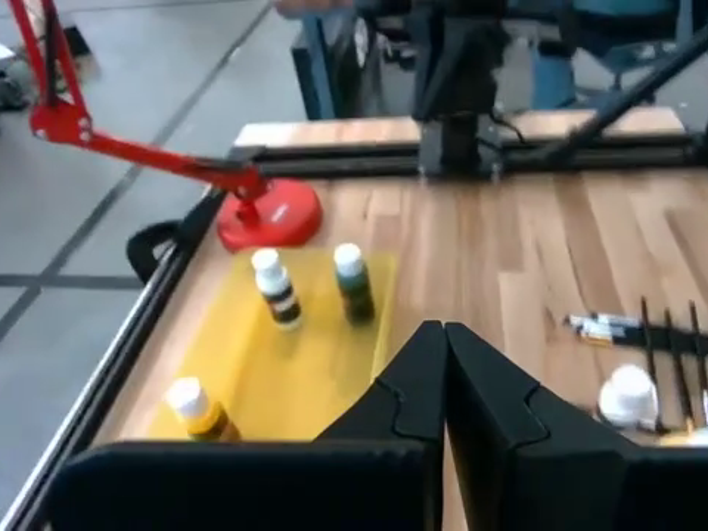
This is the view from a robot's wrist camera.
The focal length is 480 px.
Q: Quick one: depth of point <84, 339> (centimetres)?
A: Approximately 176.1 centimetres.
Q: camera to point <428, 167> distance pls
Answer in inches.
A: Estimated at 28.1 inches.
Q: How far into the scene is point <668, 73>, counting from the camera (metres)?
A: Roughly 0.568 metres.
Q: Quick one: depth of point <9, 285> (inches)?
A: 81.4 inches or so.
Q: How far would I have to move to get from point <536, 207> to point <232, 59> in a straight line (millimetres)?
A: Estimated: 3469 millimetres.
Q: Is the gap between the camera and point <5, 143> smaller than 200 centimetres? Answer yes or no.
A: No.
